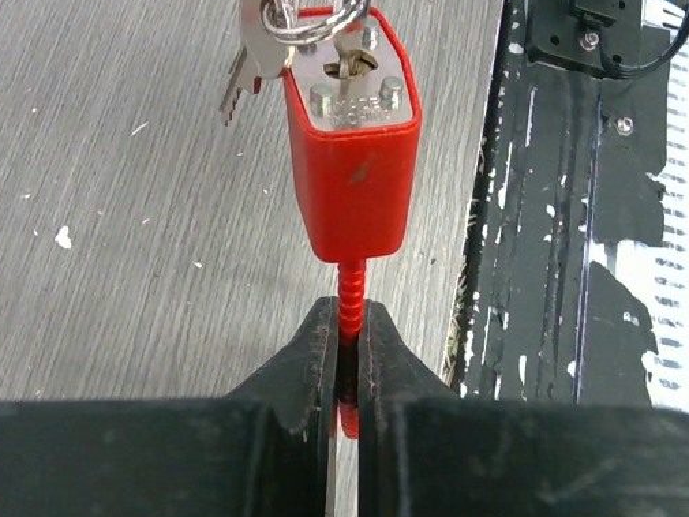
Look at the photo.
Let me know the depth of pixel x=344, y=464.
around 0.246 m
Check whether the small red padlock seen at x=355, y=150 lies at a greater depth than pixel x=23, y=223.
no
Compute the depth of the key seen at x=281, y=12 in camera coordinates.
around 0.080 m
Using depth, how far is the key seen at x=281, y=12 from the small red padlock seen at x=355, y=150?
around 0.025 m
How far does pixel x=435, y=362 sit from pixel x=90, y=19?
around 0.251 m
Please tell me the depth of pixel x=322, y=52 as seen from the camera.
around 0.081 m
